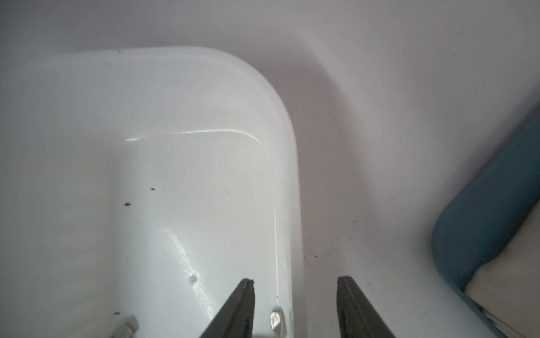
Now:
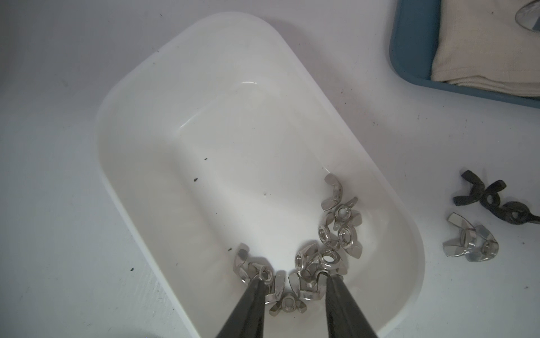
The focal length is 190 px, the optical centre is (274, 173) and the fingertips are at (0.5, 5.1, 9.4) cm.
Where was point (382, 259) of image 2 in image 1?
out of view
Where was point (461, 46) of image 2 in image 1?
[527, 282]
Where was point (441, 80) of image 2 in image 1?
[476, 302]
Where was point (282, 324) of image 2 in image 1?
out of view
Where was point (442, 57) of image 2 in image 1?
[498, 274]
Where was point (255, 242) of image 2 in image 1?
[149, 327]
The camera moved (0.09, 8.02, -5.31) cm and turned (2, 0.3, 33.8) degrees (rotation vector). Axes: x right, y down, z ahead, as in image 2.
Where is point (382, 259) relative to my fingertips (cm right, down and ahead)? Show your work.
In image 1: out of view, so can't triangulate
Estimated depth ≈ 17.3 cm
Right of the camera ≈ 9.9 cm
Down from the camera ≈ 7.3 cm
From the fingertips = (right, down, depth) - fingertips = (9.9, 7.3, 17.3) - (0.5, 5.1, 9.4) = (9.4, 2.2, 7.9) cm
Is that point where the fingertips would close? no
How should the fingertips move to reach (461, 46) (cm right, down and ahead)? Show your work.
In image 1: (527, 282)
Lens distortion: small, but non-square pixels can throw off triangulation
Estimated depth ≈ 17.6 cm
Right of the camera ≈ 17.4 cm
Down from the camera ≈ -11.0 cm
From the fingertips = (right, down, depth) - fingertips = (17.4, -11.0, 17.6) - (0.5, 5.1, 9.4) = (16.9, -16.1, 8.2) cm
Is that point where the fingertips would close? no
